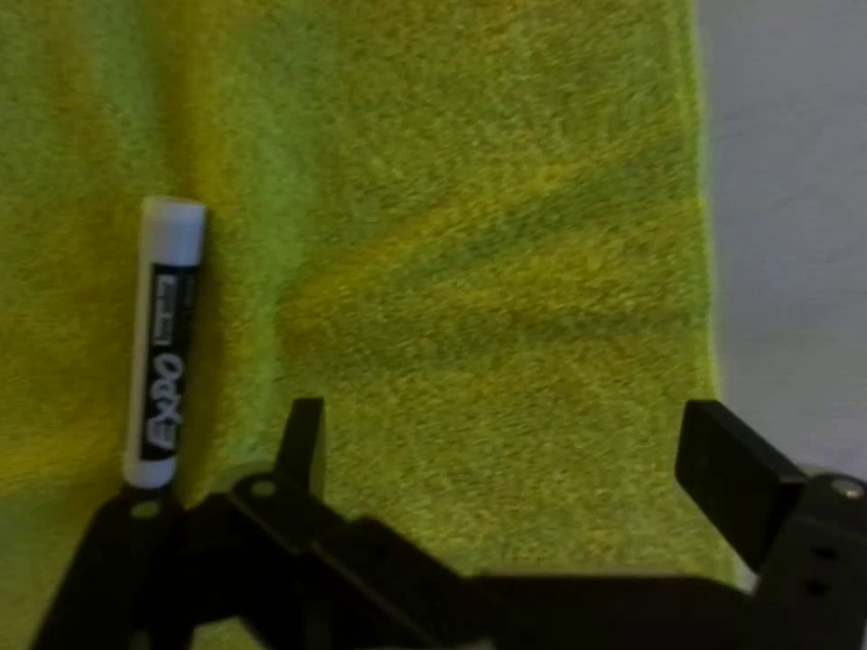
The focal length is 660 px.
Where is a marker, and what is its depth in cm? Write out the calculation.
Pixel: (173, 215)
Opposite edges: (133, 341), (187, 345)
Span in the image = sqrt((187 - 133)**2 + (345 - 341)**2) = 54 px
Real span ~ 1.8 cm
Depth = focal length * real span / span in the image = 660 * 1.8 / 54 = 22.0 cm
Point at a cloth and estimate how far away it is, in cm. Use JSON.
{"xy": [431, 150], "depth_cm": 19.8}
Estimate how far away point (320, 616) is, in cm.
9.5
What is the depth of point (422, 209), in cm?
20.3
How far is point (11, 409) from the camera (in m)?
0.237
